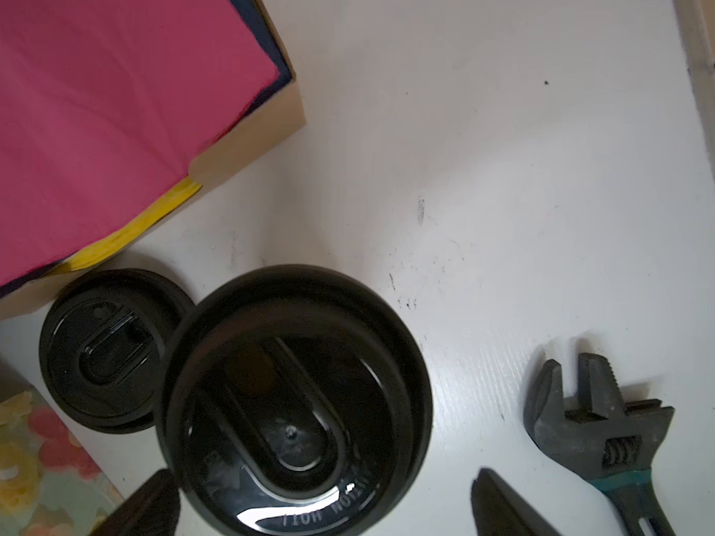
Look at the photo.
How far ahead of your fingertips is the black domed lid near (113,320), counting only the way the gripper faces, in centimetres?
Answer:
Still 10.1cm.
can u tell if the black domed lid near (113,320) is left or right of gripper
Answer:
Looks like left.
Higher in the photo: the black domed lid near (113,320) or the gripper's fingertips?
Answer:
In the photo, the black domed lid near (113,320) appears higher than the gripper's fingertips.
